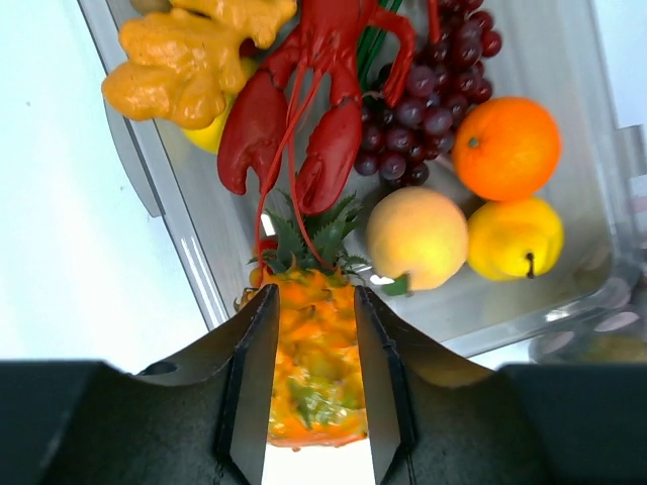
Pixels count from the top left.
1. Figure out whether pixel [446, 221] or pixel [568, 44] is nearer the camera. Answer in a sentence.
Pixel [446, 221] sits closer.
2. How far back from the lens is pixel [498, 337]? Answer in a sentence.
Pixel [498, 337] sits about 29.0 centimeters away.
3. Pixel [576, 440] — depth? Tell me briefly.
Close to 3.1 centimeters.
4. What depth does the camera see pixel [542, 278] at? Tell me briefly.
35.6 centimeters or so.
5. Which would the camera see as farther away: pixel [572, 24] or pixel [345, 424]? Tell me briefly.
Pixel [572, 24], by depth.
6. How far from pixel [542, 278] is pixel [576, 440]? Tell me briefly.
37.1 centimeters
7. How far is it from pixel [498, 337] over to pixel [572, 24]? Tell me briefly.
approx 27.1 centimeters
